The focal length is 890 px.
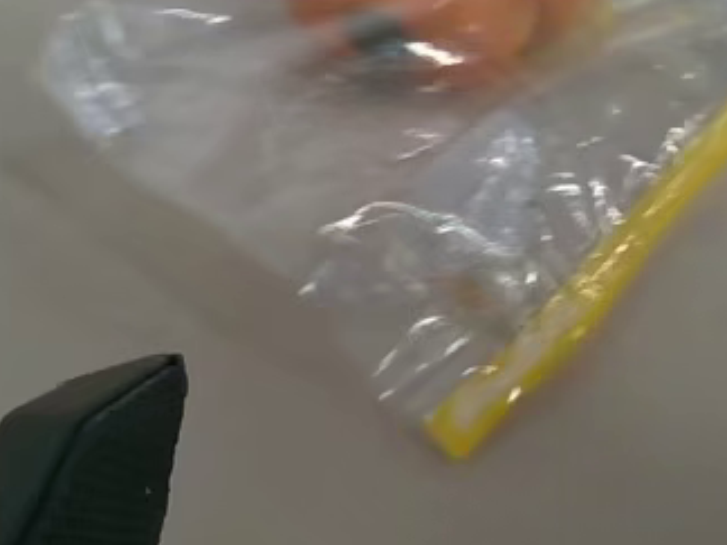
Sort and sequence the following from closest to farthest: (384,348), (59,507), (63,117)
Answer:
(59,507) → (384,348) → (63,117)

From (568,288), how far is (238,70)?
4.64 inches

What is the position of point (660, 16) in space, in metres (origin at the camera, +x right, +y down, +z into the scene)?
(0.105, -0.091, 0.312)

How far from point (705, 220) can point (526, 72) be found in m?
0.077

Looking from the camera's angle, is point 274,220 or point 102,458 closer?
point 102,458

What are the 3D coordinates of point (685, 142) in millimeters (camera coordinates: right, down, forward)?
(94, -38, 256)

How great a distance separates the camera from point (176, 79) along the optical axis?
10.04 inches

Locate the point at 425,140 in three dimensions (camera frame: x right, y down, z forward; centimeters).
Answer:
(1.7, -3.6, 24.5)

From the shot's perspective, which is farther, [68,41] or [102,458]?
[68,41]

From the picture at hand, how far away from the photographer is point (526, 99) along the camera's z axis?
0.869 feet

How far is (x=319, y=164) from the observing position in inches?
9.14

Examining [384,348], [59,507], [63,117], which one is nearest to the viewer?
[59,507]

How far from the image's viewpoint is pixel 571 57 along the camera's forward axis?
11.25 inches

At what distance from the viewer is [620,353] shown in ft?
0.638

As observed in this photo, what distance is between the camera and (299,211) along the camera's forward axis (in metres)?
0.218

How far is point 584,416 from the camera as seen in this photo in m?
0.180

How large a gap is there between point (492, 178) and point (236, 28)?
0.328ft

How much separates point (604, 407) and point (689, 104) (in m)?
0.130

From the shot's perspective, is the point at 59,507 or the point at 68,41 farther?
the point at 68,41

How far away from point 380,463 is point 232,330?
1.76 inches

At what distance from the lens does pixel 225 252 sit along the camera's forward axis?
0.206 m

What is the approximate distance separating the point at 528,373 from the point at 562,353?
1.0cm

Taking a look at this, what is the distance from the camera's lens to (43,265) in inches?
7.81
